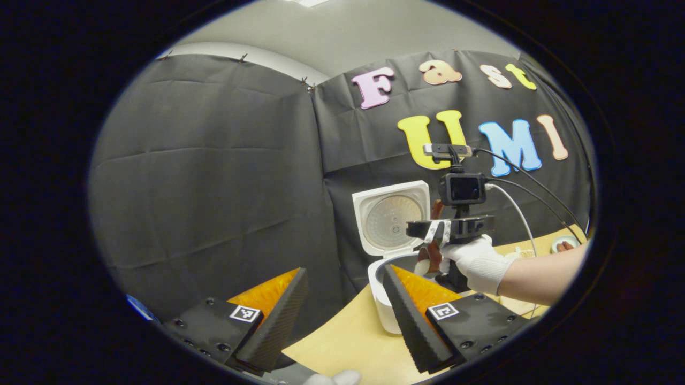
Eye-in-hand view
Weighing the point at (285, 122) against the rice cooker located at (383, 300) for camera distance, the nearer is the rice cooker located at (383, 300).
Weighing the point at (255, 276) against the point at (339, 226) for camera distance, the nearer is the point at (255, 276).
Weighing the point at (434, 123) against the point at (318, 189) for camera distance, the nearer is the point at (434, 123).
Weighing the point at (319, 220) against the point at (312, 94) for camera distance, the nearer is the point at (319, 220).
